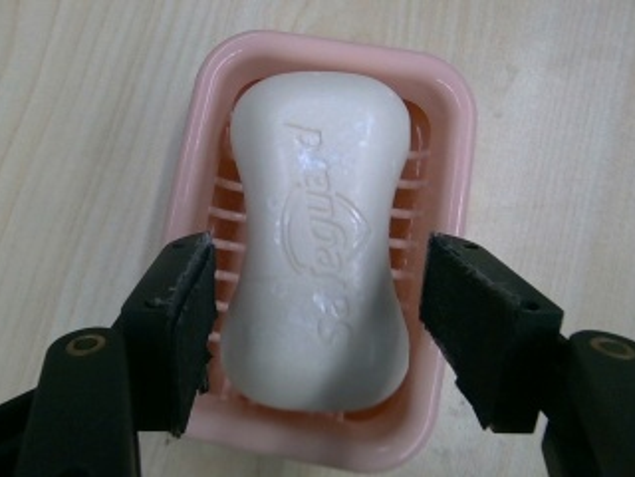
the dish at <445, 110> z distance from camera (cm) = 13.1
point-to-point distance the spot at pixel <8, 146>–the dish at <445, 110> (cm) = 15.7
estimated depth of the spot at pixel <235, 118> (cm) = 11.8
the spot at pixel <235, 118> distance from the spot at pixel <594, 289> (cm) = 13.6
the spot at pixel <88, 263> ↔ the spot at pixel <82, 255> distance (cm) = 0.4
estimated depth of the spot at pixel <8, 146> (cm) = 15.4
